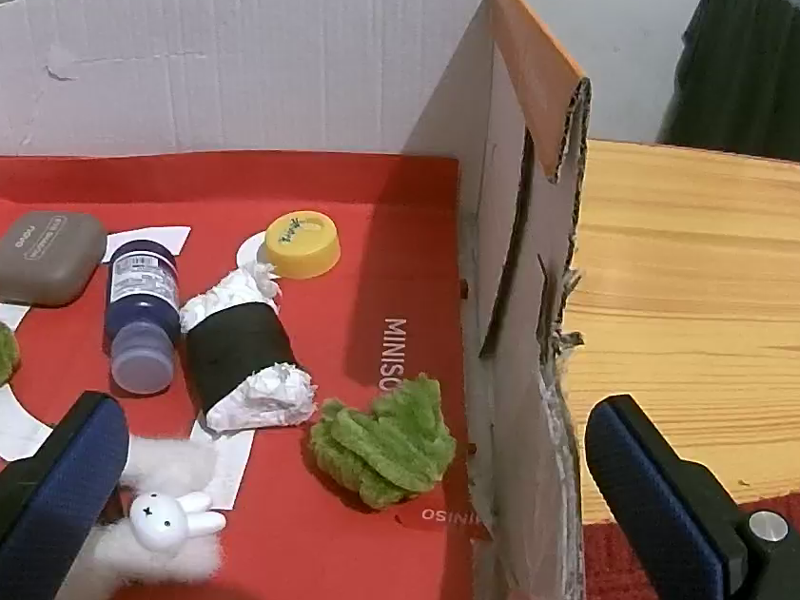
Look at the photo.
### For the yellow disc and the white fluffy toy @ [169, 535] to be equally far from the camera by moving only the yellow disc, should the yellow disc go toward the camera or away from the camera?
toward the camera

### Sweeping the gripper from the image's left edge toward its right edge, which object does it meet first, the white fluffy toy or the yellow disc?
the white fluffy toy

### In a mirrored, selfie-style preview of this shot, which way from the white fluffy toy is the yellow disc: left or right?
left

